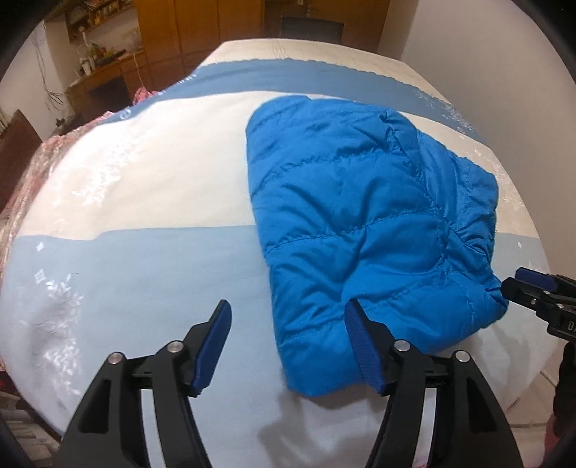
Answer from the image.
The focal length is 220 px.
the bed located at (143, 179) vs the folded blue jacket located at (360, 223), which is further away
Reply in plain English.
Answer:
The bed lies farther out.
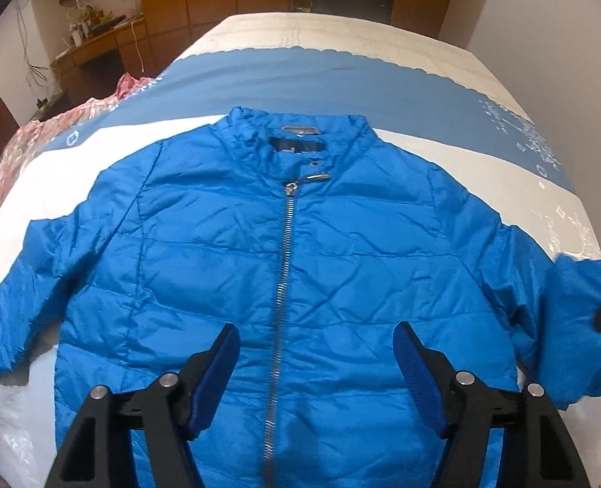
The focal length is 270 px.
the silver zipper located at (283, 282) vs the spot at (369, 144), which is further away
Reply in plain English.
Answer:
The spot at (369, 144) lies farther out.
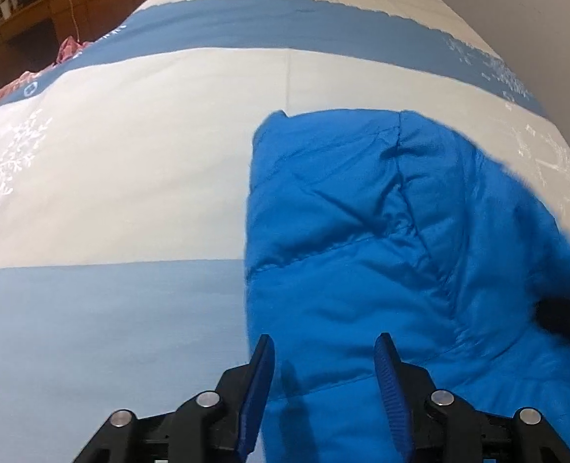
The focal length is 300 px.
the spot at (103, 55) vs the blue-and-white striped bed quilt located at (127, 174), which is further away
Reply in plain English.
Answer:
The spot at (103, 55) lies farther out.
